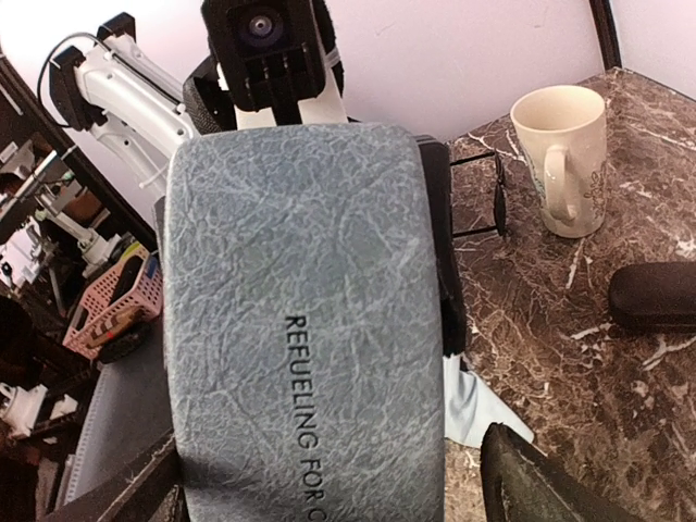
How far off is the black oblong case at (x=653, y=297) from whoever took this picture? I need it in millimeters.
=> Close to 226 millimeters.
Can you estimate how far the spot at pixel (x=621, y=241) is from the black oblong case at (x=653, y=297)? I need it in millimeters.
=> I'd say 102 millimeters.
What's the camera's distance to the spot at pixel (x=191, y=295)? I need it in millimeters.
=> Roughly 81 millimeters from the viewpoint.
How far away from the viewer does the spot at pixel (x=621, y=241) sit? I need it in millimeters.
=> About 307 millimeters from the camera.
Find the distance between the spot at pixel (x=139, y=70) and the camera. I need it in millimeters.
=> It's roughly 266 millimeters from the lens.
